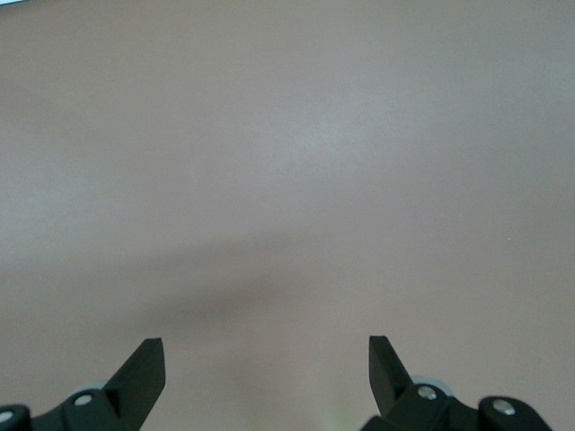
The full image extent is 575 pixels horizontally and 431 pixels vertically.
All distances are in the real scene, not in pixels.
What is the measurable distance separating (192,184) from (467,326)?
1.944 feet

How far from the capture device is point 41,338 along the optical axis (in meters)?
0.672

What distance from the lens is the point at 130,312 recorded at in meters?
0.671

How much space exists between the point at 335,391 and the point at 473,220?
426 mm

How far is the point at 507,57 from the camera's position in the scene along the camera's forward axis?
62.6 centimetres

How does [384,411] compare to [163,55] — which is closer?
[384,411]

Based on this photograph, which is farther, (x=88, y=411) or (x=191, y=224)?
(x=191, y=224)

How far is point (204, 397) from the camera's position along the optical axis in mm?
683

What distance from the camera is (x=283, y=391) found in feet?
2.236

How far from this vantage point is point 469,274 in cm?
66.0

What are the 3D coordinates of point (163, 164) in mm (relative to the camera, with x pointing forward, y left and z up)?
(646, 236, 97)

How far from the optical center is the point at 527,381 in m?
0.676

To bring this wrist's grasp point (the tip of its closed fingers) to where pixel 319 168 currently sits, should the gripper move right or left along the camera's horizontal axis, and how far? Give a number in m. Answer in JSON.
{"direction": "right", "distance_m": 0.066}

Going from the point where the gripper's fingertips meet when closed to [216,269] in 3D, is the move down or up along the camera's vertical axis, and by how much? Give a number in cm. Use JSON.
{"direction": "down", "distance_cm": 4.1}

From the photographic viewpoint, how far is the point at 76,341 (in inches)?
26.53

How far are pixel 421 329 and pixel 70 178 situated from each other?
2.391ft

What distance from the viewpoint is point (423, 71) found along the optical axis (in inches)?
24.76

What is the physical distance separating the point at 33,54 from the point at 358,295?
29.44 inches

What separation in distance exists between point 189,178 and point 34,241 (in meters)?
0.323

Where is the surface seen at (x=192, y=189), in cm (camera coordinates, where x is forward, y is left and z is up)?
(64.9, 18.1, 5.2)

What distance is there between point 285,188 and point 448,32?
16.06 inches

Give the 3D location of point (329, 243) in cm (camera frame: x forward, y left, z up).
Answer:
(65.7, -7.4, -5.1)

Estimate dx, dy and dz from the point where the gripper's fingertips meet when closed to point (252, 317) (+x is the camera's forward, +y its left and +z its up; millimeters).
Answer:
(506, 60, -134)

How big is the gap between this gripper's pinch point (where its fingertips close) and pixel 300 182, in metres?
0.500
